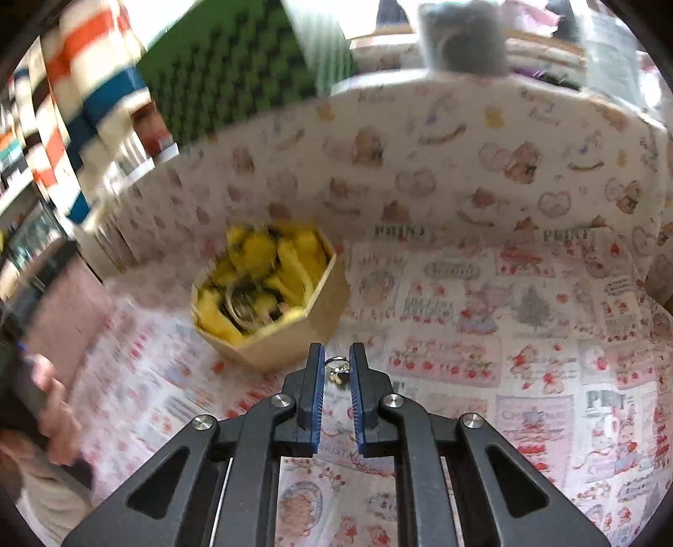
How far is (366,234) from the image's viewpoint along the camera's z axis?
250 mm

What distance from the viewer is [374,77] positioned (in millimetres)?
177

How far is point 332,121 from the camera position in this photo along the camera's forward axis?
18.2cm

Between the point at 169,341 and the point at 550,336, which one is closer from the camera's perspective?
the point at 550,336

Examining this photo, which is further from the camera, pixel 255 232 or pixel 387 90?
pixel 255 232

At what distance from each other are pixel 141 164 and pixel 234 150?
319mm

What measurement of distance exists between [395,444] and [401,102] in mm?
206

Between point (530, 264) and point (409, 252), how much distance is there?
0.107 meters

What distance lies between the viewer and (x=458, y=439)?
0.061m

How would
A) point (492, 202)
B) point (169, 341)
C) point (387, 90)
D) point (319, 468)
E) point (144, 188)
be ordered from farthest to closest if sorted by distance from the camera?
point (144, 188), point (169, 341), point (492, 202), point (387, 90), point (319, 468)

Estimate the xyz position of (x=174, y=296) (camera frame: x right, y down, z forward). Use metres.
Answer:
(-0.204, 0.015, 0.279)

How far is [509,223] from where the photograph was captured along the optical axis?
19.6 centimetres

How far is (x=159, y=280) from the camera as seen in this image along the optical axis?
0.322 m

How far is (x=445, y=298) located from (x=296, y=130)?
18.5 cm

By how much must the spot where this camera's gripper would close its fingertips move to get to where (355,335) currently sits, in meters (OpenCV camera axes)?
(0.012, -0.001, 0.047)

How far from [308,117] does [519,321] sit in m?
0.225

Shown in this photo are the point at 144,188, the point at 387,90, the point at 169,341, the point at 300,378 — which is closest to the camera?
the point at 300,378

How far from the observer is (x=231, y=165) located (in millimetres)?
246

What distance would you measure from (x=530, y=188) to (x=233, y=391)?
0.289m

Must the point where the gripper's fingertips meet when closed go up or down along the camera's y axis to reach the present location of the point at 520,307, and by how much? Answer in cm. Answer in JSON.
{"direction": "up", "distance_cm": 2.0}

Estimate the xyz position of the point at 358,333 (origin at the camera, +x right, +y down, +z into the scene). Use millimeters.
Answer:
(15, 34, 176)

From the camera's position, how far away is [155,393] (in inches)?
6.90

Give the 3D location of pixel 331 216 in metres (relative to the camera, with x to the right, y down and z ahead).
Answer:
(-0.005, -0.071, 0.266)

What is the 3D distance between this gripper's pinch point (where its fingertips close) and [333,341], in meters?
0.049

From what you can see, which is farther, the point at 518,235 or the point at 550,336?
the point at 518,235

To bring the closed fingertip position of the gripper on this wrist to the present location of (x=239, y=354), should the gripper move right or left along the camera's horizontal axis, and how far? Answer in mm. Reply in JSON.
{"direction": "left", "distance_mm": 64}

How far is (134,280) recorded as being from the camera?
0.378 meters
